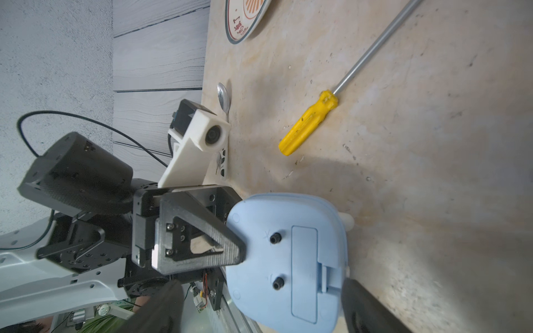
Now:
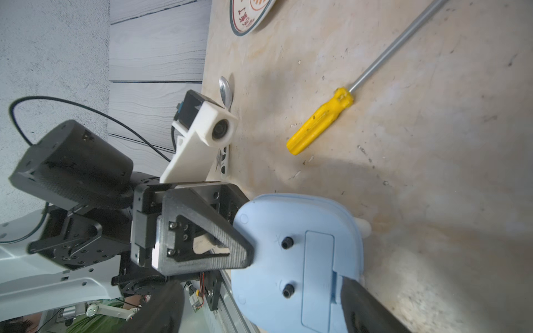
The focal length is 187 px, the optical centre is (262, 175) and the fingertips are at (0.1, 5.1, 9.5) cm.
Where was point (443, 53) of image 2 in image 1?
[414, 56]
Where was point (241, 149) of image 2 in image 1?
[239, 152]
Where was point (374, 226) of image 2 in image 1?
[358, 220]
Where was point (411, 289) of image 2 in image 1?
[393, 278]
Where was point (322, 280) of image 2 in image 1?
[308, 272]
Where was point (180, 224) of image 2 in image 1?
[177, 225]
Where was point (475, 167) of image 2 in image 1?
[445, 161]
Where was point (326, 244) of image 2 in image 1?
[310, 237]
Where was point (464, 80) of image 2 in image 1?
[433, 80]
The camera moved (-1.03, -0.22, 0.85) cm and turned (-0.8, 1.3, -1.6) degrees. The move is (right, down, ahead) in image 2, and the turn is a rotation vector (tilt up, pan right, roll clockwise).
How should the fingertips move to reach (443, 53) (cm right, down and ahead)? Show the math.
Same point in image 1: (414, 56)
Lens distortion: small
Without the rotation = (414, 56) rotated by (0.8, -1.3, 1.6) degrees = (412, 59)
Parallax in x = 412 - 443 = -31 px
Pixels from centre = 412 - 262 = 150 px
Depth = (focal length * move right - pixels from centre * move ahead) / parallax = (187 * (-1.03) - 150 * 0.85) / (-31) = (-192.61 - 127.5) / (-31) = -320.11 / (-31) = 10.3 cm
Right of the camera ~ 10.0 cm
Down from the camera ~ -6.3 cm
Offset = (right, down, depth) - fingertips = (10.0, -6.3, 10.3) - (0.1, 5.1, 9.5) = (9.9, -11.4, 0.8) cm
Would closing now pinch that exact spot? no
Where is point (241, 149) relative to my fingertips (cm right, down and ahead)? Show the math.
Same point in image 1: (239, 152)
Lens distortion: small
Without the rotation = (239, 152) rotated by (0.8, -1.3, 1.6) degrees = (235, 149)
Parallax in x = 235 - 241 = -6 px, too small to triangulate
Estimated depth ~ 29.8 cm
Right of the camera ~ -3.4 cm
Down from the camera ~ -3.9 cm
Offset = (right, down, depth) - fingertips = (-3.4, -3.9, 29.8) - (0.1, 5.1, 9.5) = (-3.5, -9.0, 20.3) cm
Would closing now pinch that exact spot? no
